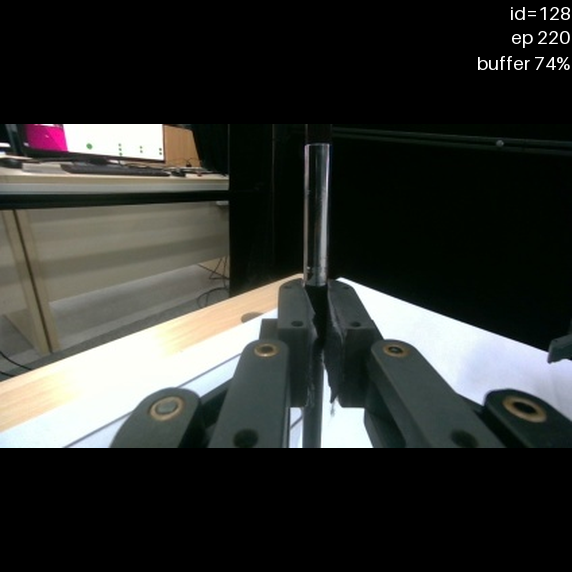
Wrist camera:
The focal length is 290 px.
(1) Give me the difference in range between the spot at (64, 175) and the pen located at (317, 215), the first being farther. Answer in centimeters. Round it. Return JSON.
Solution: {"estimate_cm": 100}
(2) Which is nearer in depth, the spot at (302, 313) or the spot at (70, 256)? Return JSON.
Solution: {"estimate": "spot at (302, 313)"}
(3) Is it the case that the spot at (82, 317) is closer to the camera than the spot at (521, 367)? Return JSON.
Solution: {"estimate": false}
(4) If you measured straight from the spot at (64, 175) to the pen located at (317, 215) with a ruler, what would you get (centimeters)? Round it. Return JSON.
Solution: {"estimate_cm": 137}
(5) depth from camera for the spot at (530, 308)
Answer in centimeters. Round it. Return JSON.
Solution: {"estimate_cm": 93}
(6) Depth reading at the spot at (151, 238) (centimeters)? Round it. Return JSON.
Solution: {"estimate_cm": 148}
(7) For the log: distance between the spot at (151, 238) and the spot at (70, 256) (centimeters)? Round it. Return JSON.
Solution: {"estimate_cm": 36}
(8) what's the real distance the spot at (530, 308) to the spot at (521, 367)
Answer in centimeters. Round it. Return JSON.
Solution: {"estimate_cm": 70}
